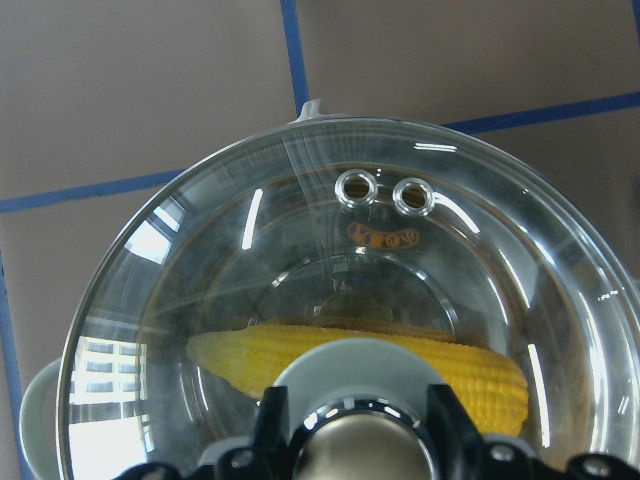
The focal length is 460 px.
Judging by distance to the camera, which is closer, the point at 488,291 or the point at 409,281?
the point at 488,291

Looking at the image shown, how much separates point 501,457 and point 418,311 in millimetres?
156

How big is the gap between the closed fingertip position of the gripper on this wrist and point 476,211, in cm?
10.6

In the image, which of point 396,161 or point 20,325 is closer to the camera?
point 396,161

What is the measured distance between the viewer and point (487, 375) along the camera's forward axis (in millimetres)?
231

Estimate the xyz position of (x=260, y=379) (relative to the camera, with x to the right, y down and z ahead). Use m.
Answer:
(-0.034, 0.074, 0.241)

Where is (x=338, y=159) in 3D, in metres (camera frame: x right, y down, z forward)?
(0.006, -0.036, 0.212)

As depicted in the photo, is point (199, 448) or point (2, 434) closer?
point (199, 448)

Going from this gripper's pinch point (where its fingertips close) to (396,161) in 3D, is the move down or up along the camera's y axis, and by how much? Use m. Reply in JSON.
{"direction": "up", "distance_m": 0.094}

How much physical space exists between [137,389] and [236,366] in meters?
0.050

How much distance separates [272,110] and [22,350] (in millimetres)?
255

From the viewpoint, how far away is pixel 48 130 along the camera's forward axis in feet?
1.117

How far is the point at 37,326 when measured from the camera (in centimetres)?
33.9

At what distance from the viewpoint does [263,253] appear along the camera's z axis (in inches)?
9.84

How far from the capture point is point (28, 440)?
0.692 ft

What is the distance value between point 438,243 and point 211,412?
0.486 ft

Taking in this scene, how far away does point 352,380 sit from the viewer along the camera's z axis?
0.153m

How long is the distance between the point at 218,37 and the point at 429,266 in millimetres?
223

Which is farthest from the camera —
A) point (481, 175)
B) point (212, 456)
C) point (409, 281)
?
point (409, 281)

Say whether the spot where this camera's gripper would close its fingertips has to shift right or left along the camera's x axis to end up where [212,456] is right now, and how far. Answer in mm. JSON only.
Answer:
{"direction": "left", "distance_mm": 38}

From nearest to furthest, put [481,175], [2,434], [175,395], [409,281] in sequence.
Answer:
[481,175], [175,395], [409,281], [2,434]

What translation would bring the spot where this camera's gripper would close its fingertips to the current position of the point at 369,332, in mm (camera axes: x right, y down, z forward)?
(14, -6, 101)

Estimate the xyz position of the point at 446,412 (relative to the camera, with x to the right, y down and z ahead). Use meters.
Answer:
(0.035, 0.052, 0.136)

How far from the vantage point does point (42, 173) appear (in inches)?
13.40

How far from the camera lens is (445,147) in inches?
7.68

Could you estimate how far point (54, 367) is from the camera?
8.78 inches

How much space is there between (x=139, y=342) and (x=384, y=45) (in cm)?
25.0
